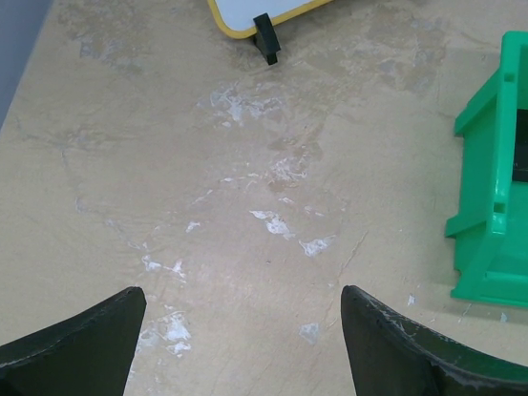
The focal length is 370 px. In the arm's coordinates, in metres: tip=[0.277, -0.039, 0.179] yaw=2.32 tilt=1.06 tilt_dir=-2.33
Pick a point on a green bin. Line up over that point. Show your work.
Green bin: at (518, 209)
Where the gripper would land: (270, 305)
Gap right in the image ≈ 0.205 m
Gap up in the image ≈ 0.076 m
Image right, in the arm's axes = (cos(yaw), sin(yaw)) = (cos(2.32), sin(2.32)) = (-0.681, 0.732)
Image up, in the arm's axes = (-sin(yaw), cos(yaw)) = (-0.732, -0.681)
Move = gap right · image right + gap up · image up = 0.205 · (-0.681, 0.732) + 0.076 · (-0.732, -0.681) = (-0.195, 0.098) m
New position = tip + move = (0.277, -0.039) + (-0.195, 0.098) = (0.082, 0.059) m
Length of the move = √((-0.195)² + 0.098²) = 0.218 m
Lined up before the move (within 0.02 m)? 0.218 ≥ 0.02, so no
